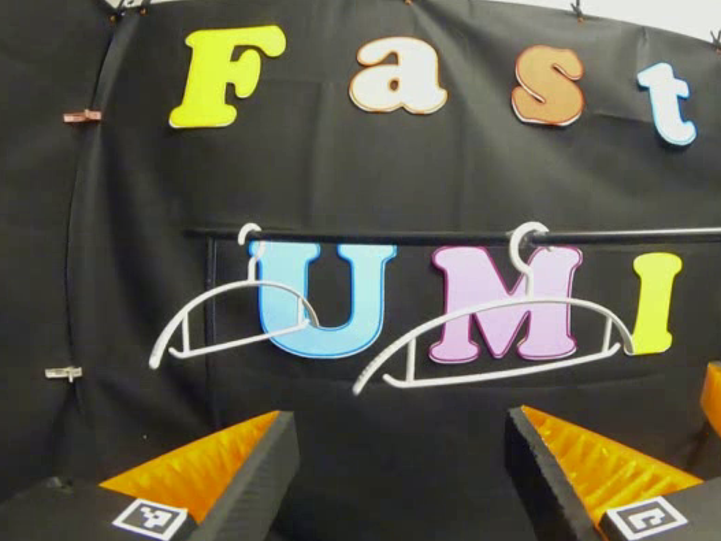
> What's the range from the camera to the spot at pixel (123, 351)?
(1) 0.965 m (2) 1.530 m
1
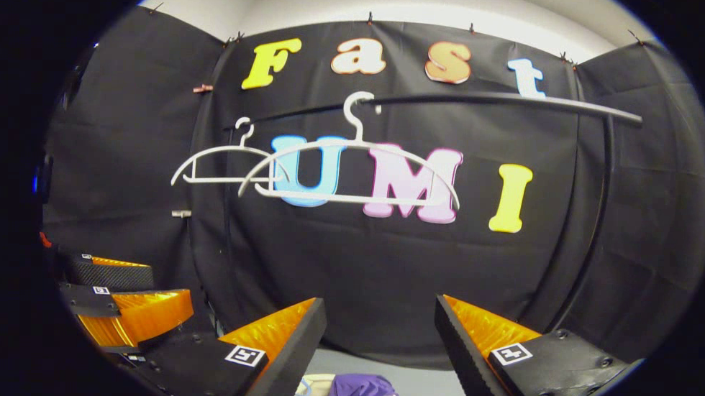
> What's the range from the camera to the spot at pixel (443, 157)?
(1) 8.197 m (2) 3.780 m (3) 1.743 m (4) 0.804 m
4
